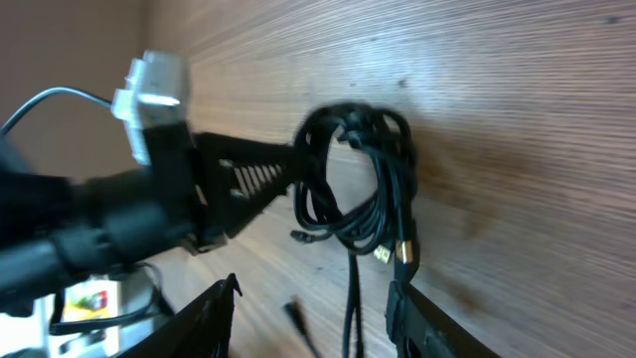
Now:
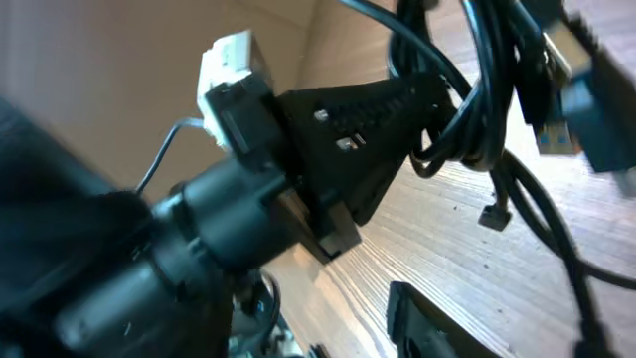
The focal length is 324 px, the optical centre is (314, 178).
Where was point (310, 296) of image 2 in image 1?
[186, 278]
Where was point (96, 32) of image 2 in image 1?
out of view
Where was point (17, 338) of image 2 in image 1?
moved
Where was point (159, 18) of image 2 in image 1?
out of view
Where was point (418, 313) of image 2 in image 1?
on the gripper
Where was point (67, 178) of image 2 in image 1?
moved
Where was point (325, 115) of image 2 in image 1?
moved
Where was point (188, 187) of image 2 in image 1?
moved
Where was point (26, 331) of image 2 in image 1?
moved
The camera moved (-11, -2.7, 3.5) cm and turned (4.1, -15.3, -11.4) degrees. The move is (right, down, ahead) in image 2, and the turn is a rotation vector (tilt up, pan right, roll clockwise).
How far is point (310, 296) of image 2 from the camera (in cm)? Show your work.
In image 1: (186, 278)
Lens distortion: small
Without the rotation = (186, 278) rotated by (-4.1, 15.3, 11.4) degrees = (258, 278)
Shift in x = 258 - 310 = -52 px
Pixels from centre = 258 - 314 = -56 px
Depth = (focal length · move right - pixels from centre · move ahead) / shift = (324 · (-11) - (-56) · 3.5) / (-52) = (-3564 - (-196)) / (-52) = -3368 / (-52) = 64.8 cm
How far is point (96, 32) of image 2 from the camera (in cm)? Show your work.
In image 1: out of view, so can't triangulate
Estimated depth ≈ 65.9 cm
